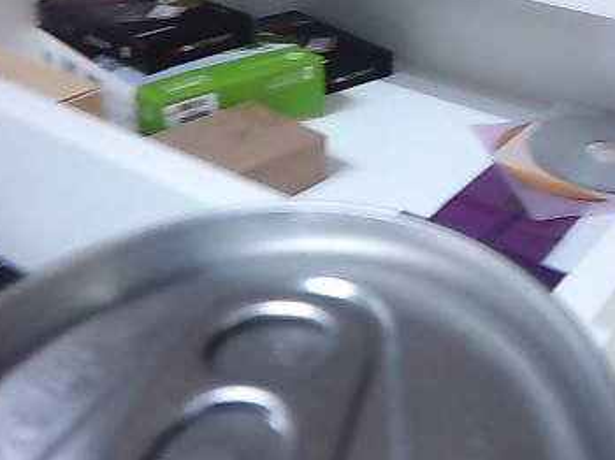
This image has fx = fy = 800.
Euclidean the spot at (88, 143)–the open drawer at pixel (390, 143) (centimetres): 29
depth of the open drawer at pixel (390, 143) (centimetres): 58
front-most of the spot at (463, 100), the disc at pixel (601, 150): disc at pixel (601, 150)
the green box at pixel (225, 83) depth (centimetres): 57
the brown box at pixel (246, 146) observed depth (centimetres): 53
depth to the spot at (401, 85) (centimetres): 67
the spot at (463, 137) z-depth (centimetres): 59
